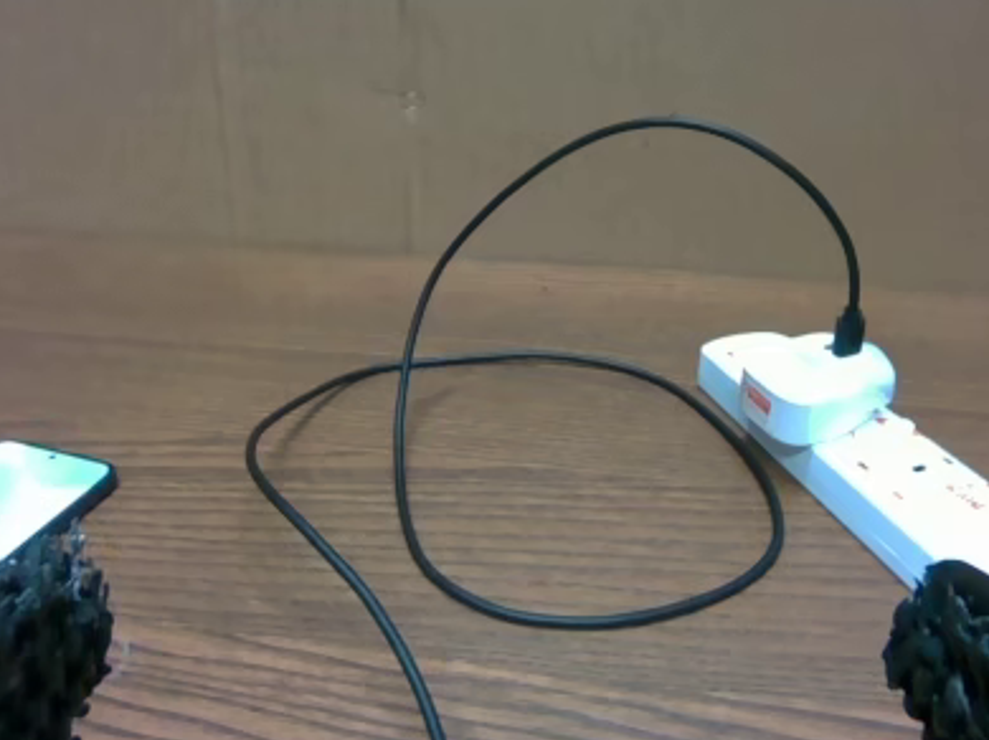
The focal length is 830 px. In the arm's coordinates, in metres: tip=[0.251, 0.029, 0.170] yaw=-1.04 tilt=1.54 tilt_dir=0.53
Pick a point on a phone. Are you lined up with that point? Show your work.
Phone: pixel (24, 490)
Spot straight below the gripper: below the picture
Offset right in the picture ≈ -0.227 m
Offset up in the picture ≈ 0.227 m
Picture right, in the arm's axes = (cos(yaw), sin(yaw)) = (cos(-1.04), sin(-1.04)) = (0.506, -0.862)
Picture up, in the arm's axes = (-sin(yaw), cos(yaw)) = (0.862, 0.506)
Move = offset right × picture right + offset up × picture up = -0.227 × (0.506, -0.862) + 0.227 × (0.862, 0.506) = (0.081, 0.311) m
Goal = tip + move = (0.251, 0.029) + (0.081, 0.311) = (0.332, 0.340) m
Length of the move = √(0.081² + 0.311²) = 0.321 m
Lined up (within 0.02 m)? 0.321 ≥ 0.02, so no
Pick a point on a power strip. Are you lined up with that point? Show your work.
Power strip: pixel (807, 399)
Spot straight below the gripper: below the picture
Offset right in the picture ≈ 0.132 m
Offset up in the picture ≈ 0.247 m
Picture right, in the arm's axes = (cos(yaw), sin(yaw)) = (cos(-1.04), sin(-1.04)) = (0.506, -0.862)
Picture up, in the arm's axes = (-sin(yaw), cos(yaw)) = (0.862, 0.506)
Move = offset right × picture right + offset up × picture up = 0.132 × (0.506, -0.862) + 0.247 × (0.862, 0.506) = (0.280, 0.011) m
Goal = tip + move = (0.251, 0.029) + (0.280, 0.011) = (0.531, 0.040) m
Length of the move = √(0.280² + 0.011²) = 0.280 m
Lined up (within 0.02 m)? 0.280 ≥ 0.02, so no
